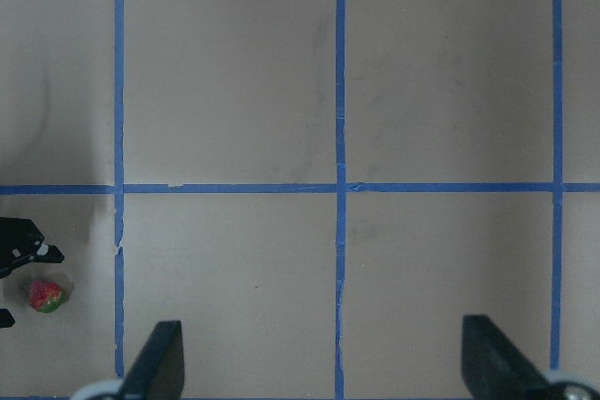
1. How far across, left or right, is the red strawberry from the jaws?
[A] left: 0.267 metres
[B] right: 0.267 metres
A
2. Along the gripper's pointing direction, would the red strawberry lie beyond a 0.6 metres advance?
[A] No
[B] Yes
A
